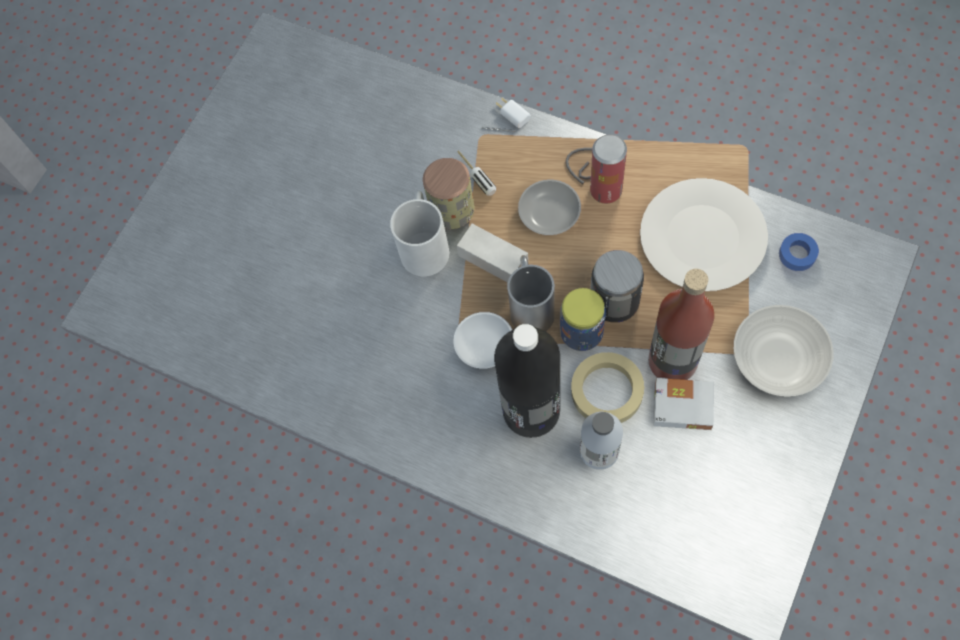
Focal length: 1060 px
Measure how far the bottle @ (600,440) and the spot at pixel (645,54) are from each other. A rough figure will do.
About 1.7 m.
I'd like the distance from the camera to the can @ (608,168). A rough figure will do.
About 1.6 m.
Estimate the distance from the camera to the spot at pixel (827,333). A rough figure will do.
About 1.6 m.
How far is the bottle @ (600,440) from where the picture was taken? A rough figure will do.
About 1.5 m.
So which is further, the mug @ (417,230) or the spot at pixel (601,431)?
The mug @ (417,230).
